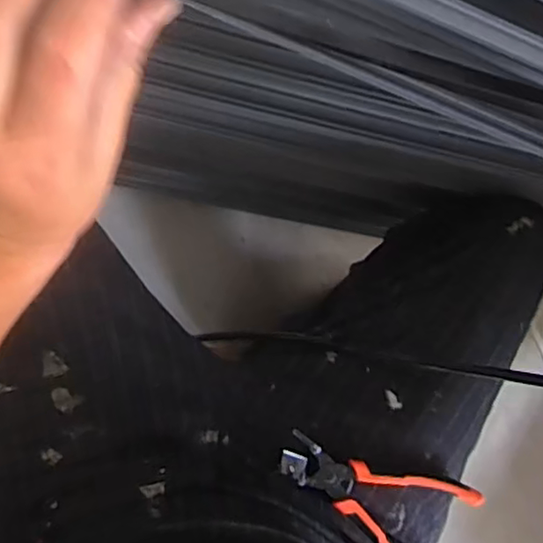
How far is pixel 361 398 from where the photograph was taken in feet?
1.860

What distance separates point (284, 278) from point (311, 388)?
44.0cm

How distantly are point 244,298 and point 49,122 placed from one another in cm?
80.2

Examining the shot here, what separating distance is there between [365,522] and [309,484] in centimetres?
5.4

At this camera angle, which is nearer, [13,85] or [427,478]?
[13,85]

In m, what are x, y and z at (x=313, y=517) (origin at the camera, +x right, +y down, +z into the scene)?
(0.033, 0.193, 0.507)

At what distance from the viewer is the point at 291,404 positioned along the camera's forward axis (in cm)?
56.5

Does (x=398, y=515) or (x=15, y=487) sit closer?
(x=15, y=487)

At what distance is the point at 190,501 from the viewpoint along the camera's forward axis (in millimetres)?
464

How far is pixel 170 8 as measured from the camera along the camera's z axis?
23.6 centimetres

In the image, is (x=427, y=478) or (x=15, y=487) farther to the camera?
(x=427, y=478)

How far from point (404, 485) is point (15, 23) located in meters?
0.470

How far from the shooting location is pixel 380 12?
0.234 m

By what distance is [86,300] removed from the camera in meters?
0.552

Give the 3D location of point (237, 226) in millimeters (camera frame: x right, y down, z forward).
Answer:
(-54, -71, 1006)

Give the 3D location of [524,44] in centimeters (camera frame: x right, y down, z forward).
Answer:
(9.0, -8.1, 23.1)

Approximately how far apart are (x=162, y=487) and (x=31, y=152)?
33.5 cm

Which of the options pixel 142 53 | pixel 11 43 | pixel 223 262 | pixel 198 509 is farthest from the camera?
pixel 223 262

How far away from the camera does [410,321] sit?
58.8cm

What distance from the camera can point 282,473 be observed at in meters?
0.526

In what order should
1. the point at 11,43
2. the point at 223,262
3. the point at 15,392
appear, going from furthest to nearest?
the point at 223,262 → the point at 15,392 → the point at 11,43

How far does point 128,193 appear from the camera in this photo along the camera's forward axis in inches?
37.36

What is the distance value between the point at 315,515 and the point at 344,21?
0.393 m
